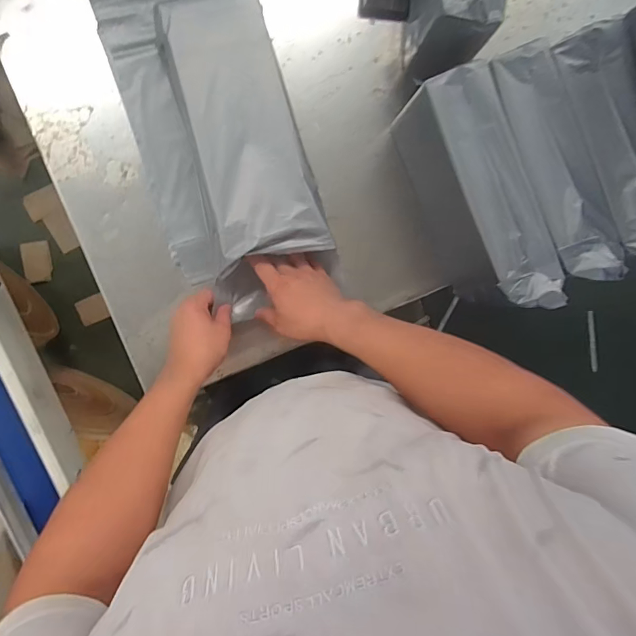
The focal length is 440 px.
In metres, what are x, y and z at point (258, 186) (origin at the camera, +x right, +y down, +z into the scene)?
(-0.077, -0.170, 0.559)

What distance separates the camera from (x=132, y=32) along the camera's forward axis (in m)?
0.616

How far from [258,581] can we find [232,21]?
624mm

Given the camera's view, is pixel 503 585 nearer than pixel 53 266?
Yes

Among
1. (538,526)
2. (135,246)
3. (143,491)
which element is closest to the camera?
(538,526)

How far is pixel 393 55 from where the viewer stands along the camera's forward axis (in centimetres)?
71.6

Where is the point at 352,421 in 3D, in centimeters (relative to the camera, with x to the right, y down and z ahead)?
(2.8, 8.6, 36.5)

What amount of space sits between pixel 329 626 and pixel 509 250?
1.635ft

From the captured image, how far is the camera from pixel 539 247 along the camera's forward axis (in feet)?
1.909

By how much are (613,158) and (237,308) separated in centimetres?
54.7

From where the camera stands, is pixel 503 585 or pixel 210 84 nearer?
pixel 503 585

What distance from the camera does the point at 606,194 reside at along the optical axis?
593 millimetres

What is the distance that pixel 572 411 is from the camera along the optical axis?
379 millimetres

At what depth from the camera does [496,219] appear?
0.573 meters

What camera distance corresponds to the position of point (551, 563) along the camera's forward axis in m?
0.212

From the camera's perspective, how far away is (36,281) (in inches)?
53.66

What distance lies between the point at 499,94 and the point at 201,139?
0.387 metres

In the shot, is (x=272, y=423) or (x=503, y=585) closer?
(x=503, y=585)

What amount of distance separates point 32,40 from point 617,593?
2.785ft

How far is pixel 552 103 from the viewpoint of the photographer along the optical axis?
578 mm

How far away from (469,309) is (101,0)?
4.500 ft

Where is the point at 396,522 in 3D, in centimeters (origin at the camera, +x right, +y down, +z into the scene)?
(4.3, 11.3, 24.5)

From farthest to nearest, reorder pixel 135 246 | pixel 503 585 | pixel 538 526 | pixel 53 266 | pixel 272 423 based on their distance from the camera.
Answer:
pixel 53 266, pixel 135 246, pixel 272 423, pixel 538 526, pixel 503 585
